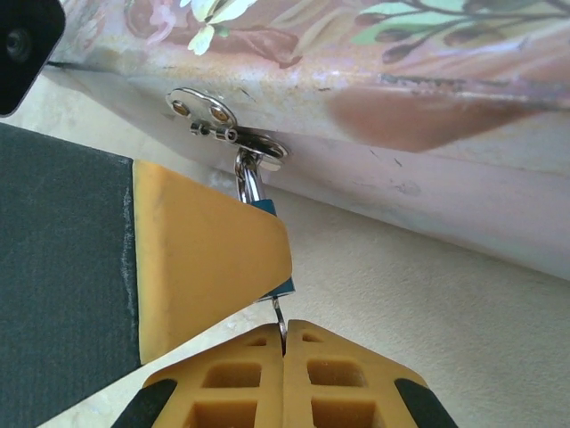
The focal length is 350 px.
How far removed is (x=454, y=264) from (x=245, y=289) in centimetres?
8.8

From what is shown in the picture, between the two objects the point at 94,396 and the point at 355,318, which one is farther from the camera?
the point at 94,396

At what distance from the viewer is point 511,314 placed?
0.112 m

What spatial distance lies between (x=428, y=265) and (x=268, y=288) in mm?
78

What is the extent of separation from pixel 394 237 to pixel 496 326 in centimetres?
4.5

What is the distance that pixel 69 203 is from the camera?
0.184 ft

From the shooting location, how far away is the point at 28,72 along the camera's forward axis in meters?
0.112

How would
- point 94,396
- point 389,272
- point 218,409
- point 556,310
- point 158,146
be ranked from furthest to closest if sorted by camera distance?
point 158,146
point 94,396
point 389,272
point 556,310
point 218,409

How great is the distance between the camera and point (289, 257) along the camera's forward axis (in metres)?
0.085

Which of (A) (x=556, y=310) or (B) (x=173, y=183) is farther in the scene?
(A) (x=556, y=310)

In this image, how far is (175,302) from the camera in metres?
0.057

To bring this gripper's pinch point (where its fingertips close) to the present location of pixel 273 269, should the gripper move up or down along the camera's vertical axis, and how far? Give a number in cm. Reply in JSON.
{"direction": "up", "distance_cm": 2.1}

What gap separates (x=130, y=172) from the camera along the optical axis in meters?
0.060

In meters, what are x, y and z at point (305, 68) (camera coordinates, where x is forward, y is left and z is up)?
(0.066, -0.004, 0.027)

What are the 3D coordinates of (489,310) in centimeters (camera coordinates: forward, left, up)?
(11.6, -6.9, -3.3)

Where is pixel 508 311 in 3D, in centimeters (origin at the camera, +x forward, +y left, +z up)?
(11.3, -7.3, -3.2)

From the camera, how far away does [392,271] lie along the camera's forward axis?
0.449 feet

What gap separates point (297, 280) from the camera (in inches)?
6.24

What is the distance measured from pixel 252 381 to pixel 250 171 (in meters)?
0.056

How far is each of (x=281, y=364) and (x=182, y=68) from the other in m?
0.073

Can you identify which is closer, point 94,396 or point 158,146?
point 94,396

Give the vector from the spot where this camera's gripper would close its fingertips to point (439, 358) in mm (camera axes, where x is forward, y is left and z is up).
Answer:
(26, -53, -16)

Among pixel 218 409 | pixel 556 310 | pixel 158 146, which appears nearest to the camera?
pixel 218 409

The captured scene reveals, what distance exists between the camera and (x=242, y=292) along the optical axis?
0.229 feet

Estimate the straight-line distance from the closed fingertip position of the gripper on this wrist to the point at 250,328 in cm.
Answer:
7.6

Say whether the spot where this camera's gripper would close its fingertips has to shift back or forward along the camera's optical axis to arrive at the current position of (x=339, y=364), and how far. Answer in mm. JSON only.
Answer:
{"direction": "back", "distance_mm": 21}
